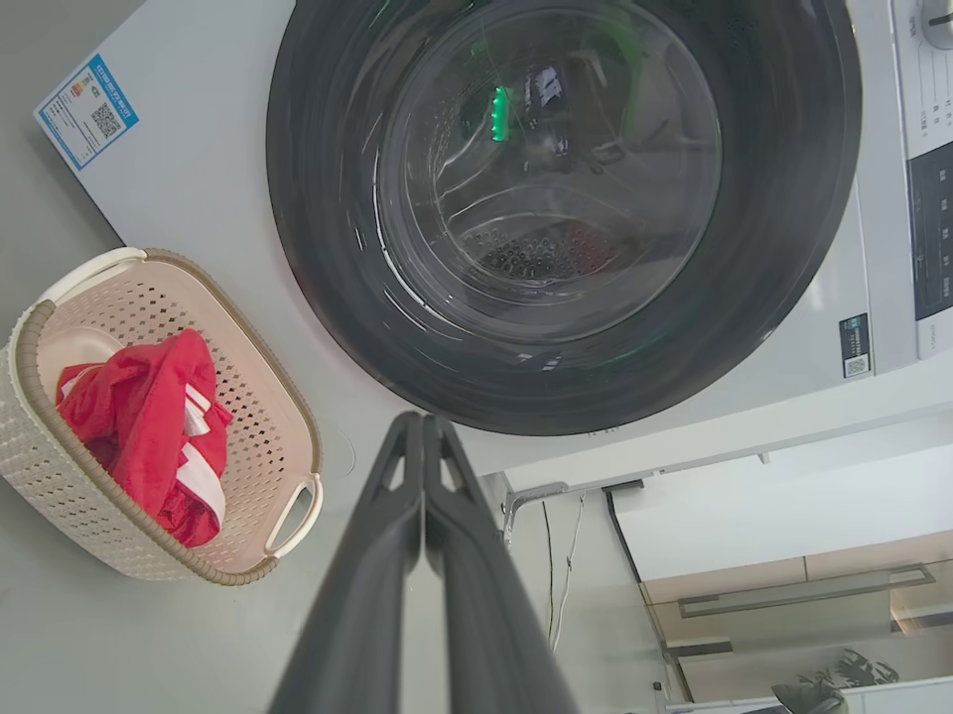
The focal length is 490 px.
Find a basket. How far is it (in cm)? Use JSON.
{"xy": [135, 296], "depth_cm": 45.4}
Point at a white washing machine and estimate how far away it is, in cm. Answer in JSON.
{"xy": [572, 221], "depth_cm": 46.9}
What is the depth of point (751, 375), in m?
0.482
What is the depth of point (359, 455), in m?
0.629
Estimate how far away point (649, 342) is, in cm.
45.4
